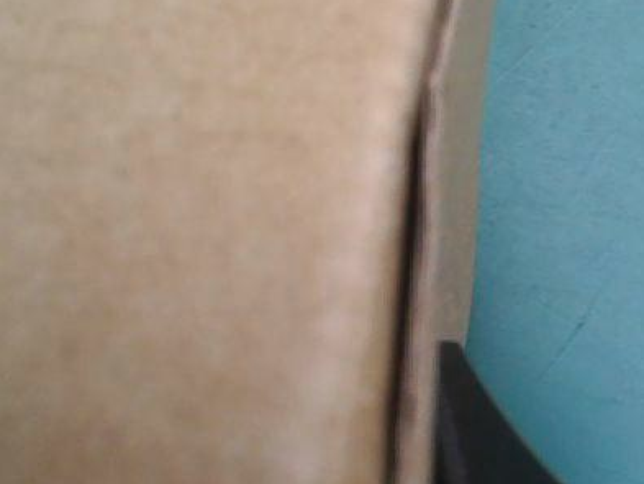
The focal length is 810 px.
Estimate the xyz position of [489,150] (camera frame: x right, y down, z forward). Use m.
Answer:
(0.059, -0.032, 0.282)

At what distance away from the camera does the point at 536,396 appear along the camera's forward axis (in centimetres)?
26.6

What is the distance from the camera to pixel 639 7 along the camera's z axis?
278mm

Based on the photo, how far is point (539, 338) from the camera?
268mm

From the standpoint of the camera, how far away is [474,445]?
90 millimetres

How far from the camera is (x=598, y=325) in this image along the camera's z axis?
0.870 feet

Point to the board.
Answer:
(145, 194)

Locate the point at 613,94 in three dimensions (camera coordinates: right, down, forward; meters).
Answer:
(0.102, -0.052, 0.275)

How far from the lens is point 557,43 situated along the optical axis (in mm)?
282

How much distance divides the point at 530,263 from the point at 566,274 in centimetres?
1.3

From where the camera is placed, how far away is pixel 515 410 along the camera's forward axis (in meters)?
0.27

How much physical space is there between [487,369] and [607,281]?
50 millimetres

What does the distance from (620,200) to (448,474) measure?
207 mm

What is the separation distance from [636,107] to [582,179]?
32 millimetres

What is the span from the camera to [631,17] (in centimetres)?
27.8
